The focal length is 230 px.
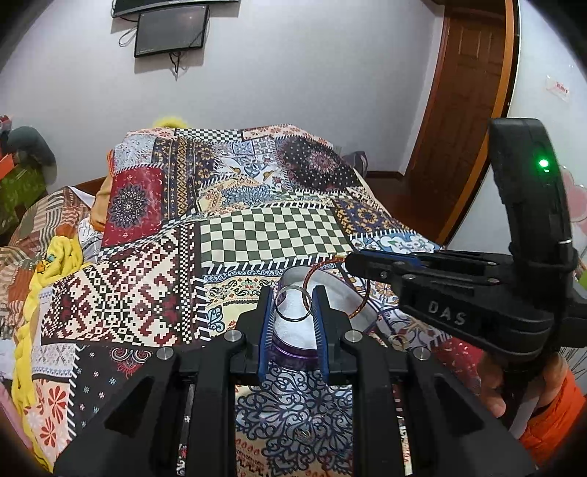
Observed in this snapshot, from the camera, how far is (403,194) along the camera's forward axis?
1929mm

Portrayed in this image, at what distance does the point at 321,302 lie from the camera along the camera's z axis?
10.6cm

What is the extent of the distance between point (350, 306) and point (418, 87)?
7.240ft

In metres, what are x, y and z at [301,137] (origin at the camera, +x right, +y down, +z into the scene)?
(0.023, -0.345, 0.732)

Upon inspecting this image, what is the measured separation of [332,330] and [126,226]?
1.705 ft

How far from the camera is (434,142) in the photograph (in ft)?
5.235

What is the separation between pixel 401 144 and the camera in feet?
6.223

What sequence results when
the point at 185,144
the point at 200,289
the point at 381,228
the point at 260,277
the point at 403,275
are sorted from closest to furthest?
1. the point at 403,275
2. the point at 200,289
3. the point at 260,277
4. the point at 381,228
5. the point at 185,144

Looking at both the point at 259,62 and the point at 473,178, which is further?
the point at 259,62

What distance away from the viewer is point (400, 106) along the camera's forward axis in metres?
1.598

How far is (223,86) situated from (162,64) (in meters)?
0.415

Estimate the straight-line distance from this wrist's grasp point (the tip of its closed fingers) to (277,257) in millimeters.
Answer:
148

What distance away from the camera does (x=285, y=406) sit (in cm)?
13.4

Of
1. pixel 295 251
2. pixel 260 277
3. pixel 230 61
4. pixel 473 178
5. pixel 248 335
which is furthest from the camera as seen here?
pixel 230 61

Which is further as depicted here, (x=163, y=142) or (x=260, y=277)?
(x=163, y=142)

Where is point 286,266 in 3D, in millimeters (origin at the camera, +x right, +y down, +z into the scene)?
(-9, 36, 270)

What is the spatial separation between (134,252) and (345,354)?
0.271 metres

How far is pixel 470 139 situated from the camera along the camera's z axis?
4.050 feet

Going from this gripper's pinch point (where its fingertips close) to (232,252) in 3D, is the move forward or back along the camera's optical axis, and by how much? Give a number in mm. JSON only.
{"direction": "forward", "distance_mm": 133}

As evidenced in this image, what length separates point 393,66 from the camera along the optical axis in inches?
51.24

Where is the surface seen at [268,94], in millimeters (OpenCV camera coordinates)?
(-163, -899, 1218)

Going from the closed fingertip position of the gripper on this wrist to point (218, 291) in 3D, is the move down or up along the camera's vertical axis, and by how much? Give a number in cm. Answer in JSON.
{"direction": "down", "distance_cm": 2.3}

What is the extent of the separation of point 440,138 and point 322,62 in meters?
1.184

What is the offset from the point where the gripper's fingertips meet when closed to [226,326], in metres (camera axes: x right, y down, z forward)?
(-0.062, 0.048, 0.060)

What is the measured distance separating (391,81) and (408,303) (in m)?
1.988

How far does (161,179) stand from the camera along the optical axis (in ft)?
1.573

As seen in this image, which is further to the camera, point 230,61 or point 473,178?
point 230,61
